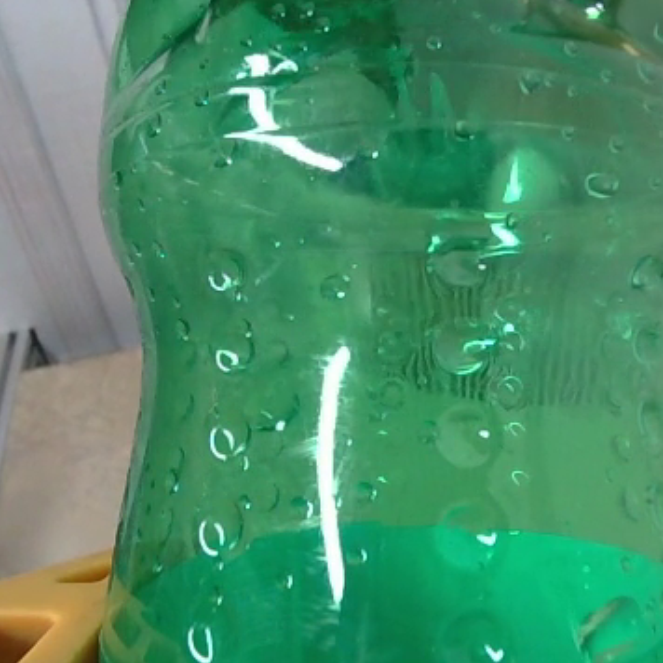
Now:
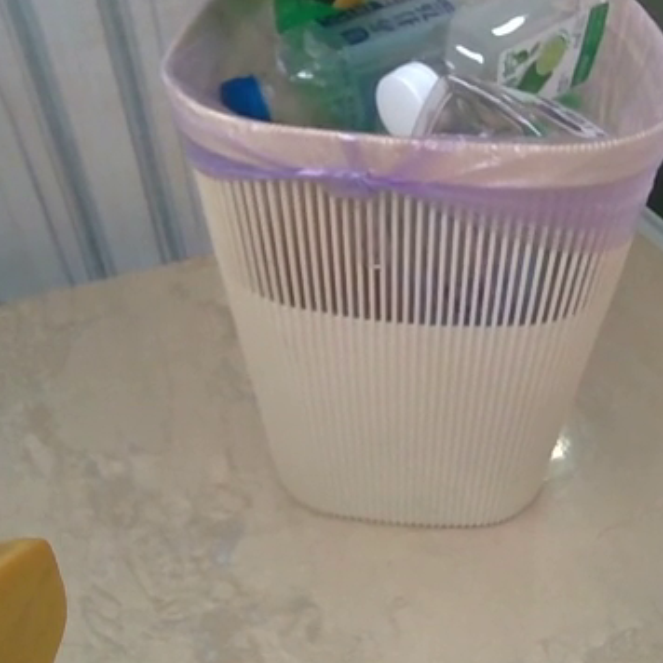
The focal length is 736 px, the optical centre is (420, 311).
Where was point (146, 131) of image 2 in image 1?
hidden
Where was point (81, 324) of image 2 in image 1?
hidden
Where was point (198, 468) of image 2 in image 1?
hidden
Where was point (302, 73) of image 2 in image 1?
moved
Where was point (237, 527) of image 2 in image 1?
hidden
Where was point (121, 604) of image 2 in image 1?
out of view
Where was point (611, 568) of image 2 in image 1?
out of view
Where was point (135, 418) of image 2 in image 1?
hidden
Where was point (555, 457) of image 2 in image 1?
out of view
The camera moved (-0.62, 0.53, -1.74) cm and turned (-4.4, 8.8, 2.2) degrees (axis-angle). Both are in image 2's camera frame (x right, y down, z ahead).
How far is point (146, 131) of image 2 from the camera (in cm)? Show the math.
In image 1: hidden, so can't triangulate
Estimated depth ≈ 69.9 cm
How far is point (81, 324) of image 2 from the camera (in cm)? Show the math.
In image 1: hidden, so can't triangulate
Estimated depth ≈ 64.9 cm
